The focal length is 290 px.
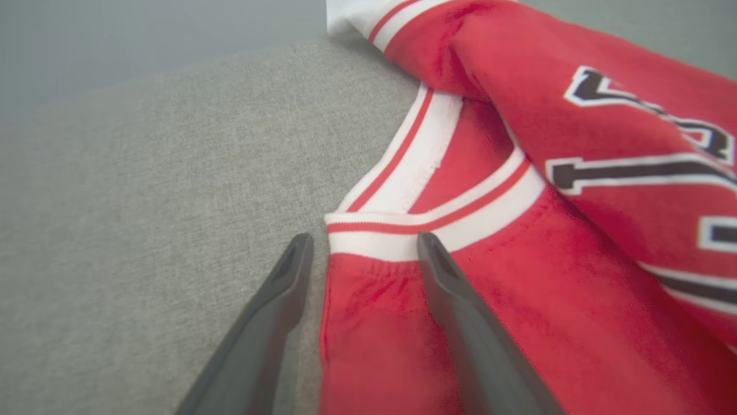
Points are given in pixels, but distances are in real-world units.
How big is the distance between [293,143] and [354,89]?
0.05 m

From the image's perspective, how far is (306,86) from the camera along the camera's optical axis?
0.16 m

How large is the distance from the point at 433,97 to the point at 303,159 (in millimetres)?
70

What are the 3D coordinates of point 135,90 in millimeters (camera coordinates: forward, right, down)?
(166, -138, -69)

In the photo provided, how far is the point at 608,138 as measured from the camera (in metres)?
0.09

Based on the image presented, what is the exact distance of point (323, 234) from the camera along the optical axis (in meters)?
0.11

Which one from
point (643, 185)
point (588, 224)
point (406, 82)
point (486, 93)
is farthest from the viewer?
point (406, 82)

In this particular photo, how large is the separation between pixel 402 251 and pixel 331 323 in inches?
1.31

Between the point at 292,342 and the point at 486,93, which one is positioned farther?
the point at 486,93

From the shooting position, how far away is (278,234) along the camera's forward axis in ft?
0.36

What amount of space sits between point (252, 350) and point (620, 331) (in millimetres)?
106

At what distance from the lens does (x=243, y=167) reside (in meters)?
0.13

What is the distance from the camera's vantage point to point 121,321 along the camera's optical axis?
0.305 ft

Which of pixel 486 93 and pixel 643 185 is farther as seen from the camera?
pixel 486 93

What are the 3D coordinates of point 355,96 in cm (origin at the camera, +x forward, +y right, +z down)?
(15.2, -0.7, -5.8)

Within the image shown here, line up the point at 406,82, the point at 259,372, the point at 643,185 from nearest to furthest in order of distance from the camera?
the point at 259,372
the point at 643,185
the point at 406,82

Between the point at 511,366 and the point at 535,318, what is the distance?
3.9 cm

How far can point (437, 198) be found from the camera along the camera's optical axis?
0.371 ft

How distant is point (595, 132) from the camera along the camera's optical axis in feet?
0.30

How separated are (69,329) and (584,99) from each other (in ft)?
0.61

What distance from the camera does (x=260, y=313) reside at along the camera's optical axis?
7.2cm

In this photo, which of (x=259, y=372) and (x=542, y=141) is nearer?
(x=259, y=372)

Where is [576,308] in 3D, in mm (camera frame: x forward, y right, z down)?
(92, 66, 32)
